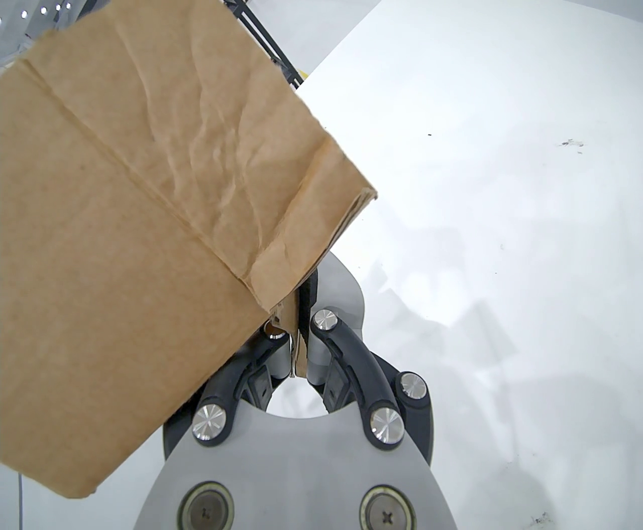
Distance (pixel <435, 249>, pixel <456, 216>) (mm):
35
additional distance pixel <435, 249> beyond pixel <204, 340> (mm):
136
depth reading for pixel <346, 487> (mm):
48
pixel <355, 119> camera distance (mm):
310
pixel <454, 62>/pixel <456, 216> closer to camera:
pixel <456, 216>
